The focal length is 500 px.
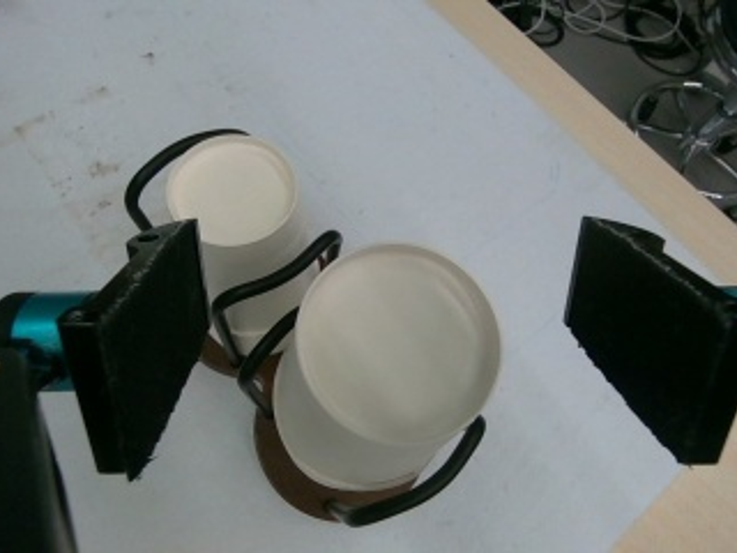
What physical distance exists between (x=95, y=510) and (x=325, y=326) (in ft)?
0.792

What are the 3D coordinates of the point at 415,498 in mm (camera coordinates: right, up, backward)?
(17, -81, -184)

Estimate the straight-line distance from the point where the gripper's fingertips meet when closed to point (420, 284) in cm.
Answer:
2.8

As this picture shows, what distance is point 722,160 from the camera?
116.6cm

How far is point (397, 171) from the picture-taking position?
1.291 ft

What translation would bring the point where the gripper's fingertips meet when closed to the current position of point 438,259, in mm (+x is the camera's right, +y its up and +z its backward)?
(15, 11, -27)

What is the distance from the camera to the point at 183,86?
402 mm

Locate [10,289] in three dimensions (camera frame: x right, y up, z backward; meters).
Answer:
(-0.238, -0.008, -0.321)

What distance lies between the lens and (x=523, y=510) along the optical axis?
0.310 metres

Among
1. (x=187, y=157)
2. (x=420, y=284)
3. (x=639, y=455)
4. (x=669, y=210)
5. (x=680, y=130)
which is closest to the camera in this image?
(x=420, y=284)

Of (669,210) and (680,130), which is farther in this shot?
(680,130)

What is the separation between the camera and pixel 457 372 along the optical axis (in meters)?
0.130

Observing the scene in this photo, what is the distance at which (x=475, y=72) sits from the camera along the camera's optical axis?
0.443 meters

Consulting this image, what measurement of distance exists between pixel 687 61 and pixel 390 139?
1.475 meters

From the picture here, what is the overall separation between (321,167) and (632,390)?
0.323m

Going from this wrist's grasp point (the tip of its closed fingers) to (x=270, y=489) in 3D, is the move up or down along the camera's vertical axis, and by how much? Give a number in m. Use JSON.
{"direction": "down", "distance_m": 0.121}

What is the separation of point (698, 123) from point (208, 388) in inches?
48.60

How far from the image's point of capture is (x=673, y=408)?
0.083m

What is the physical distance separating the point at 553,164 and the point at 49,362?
1.333ft

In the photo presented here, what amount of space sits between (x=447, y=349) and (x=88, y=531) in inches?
10.29

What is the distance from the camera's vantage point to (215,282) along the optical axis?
0.707ft

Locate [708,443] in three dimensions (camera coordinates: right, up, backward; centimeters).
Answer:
(5.2, -2.6, -7.9)

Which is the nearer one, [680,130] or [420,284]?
[420,284]

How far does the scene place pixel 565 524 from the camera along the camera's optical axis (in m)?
0.310

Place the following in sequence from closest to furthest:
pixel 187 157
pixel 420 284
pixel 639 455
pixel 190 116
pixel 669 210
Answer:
pixel 420 284 < pixel 187 157 < pixel 639 455 < pixel 190 116 < pixel 669 210

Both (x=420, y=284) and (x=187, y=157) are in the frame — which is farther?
(x=187, y=157)

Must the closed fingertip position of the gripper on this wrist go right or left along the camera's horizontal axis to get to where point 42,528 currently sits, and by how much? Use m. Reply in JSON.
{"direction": "left", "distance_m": 0.034}
